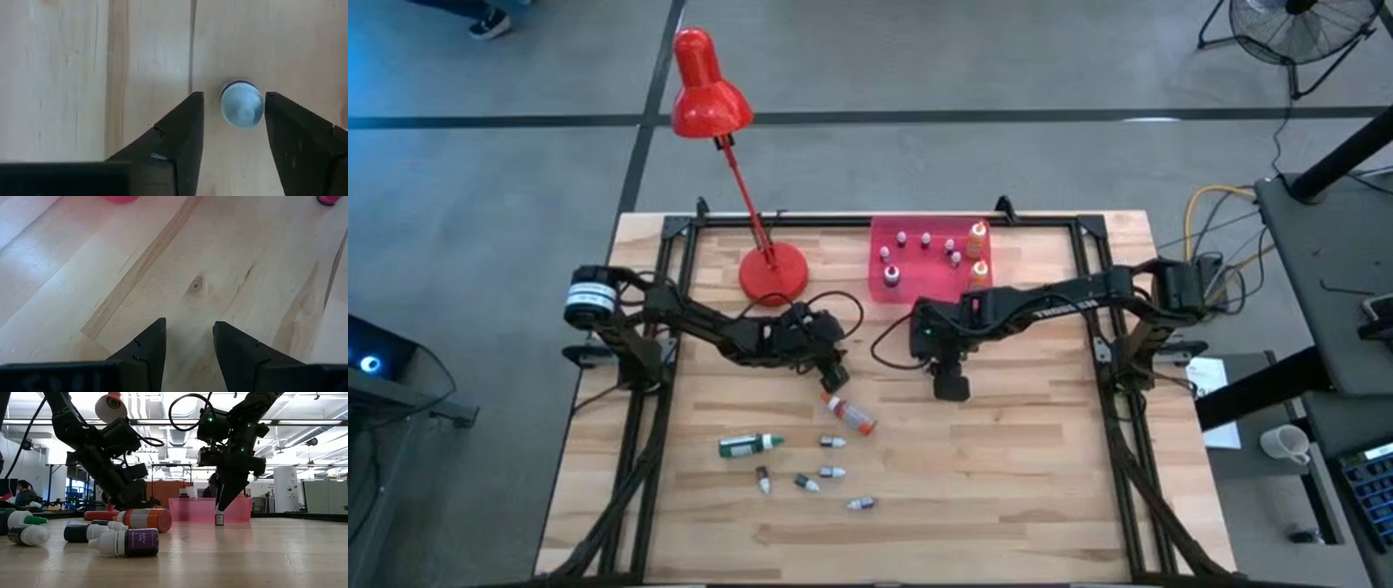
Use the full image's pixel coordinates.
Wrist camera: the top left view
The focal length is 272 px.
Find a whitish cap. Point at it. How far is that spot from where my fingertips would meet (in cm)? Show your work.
Where the fingertips would meet: pixel (240, 106), depth ≈ 10.9 cm
Whitish cap: pixel (241, 103), depth ≈ 11.4 cm
Ahead = object depth - fingertip depth = 11.4 - 10.9 = 0.5 cm
Right of the fingertips ≈ 0.1 cm
Down from the fingertips ≈ 0.0 cm
Distance = √(ahead² + right² + down²) = √(0.5² + 0.1² + 0.0²) = 0.5 cm
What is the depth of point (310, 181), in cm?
7.4
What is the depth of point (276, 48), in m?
0.140
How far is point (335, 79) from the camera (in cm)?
13.9
